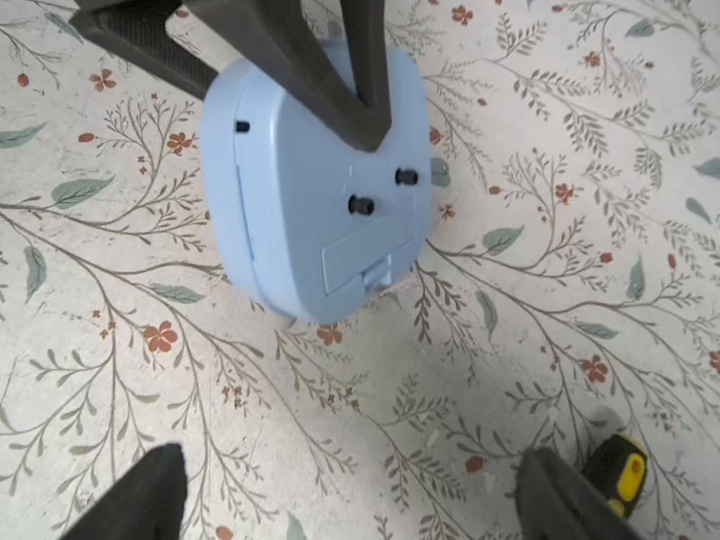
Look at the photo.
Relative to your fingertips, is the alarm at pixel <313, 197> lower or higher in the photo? higher
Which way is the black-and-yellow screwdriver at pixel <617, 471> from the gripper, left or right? right
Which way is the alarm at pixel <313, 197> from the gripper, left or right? left
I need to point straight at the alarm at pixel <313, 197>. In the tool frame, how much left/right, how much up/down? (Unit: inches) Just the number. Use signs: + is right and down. -0.6, -1.2
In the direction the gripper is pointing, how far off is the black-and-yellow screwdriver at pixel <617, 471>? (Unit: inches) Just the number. 3.7
